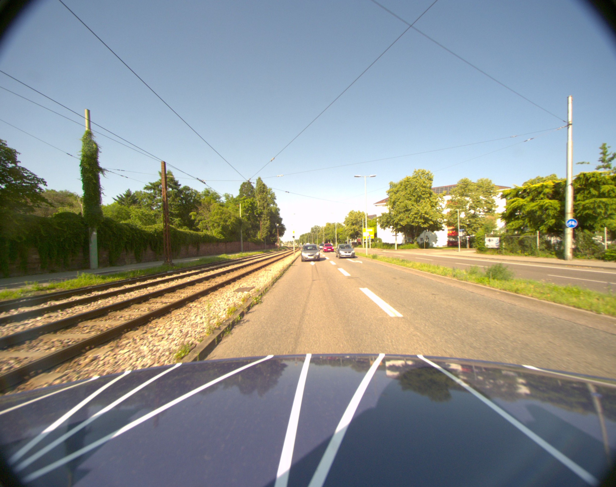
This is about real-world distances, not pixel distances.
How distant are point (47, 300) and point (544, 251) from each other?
28514 mm

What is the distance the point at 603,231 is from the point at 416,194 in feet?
95.3

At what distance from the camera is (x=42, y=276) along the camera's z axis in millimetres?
11628

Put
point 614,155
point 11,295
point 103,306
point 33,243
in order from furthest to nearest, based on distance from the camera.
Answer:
1. point 614,155
2. point 33,243
3. point 11,295
4. point 103,306

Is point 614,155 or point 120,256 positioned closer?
point 120,256

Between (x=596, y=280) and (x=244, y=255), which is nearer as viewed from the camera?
(x=596, y=280)

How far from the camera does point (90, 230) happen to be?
1393 centimetres

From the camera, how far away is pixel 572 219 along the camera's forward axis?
47.1 ft

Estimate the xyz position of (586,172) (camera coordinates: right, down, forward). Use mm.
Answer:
(17181, -4543, 13417)

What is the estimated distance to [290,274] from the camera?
1214 centimetres

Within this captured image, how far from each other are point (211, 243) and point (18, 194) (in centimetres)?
2013

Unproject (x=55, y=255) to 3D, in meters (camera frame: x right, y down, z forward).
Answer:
(-14.43, 0.52, 12.28)

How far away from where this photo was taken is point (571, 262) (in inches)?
536

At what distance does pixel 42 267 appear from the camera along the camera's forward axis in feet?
38.7

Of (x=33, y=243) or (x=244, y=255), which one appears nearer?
(x=33, y=243)

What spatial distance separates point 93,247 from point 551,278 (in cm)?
2458

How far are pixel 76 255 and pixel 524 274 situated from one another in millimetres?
24640

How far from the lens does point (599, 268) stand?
11.9m

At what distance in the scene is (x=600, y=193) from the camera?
45.0 ft

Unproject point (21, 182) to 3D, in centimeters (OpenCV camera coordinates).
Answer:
(-1745, -383, 1311)

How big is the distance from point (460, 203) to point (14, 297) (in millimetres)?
54813

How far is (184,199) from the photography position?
5358cm

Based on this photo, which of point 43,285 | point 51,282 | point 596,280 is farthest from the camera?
point 51,282
